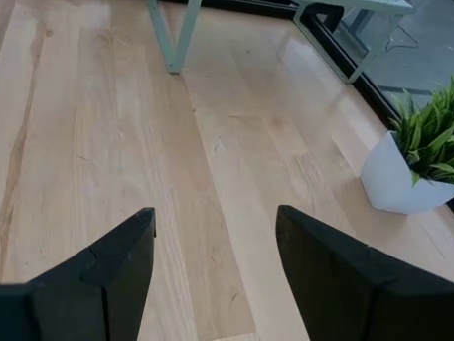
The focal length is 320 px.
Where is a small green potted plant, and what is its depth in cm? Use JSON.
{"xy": [433, 158], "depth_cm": 28.7}
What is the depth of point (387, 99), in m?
0.49
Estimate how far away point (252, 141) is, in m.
0.39
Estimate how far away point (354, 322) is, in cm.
6.5
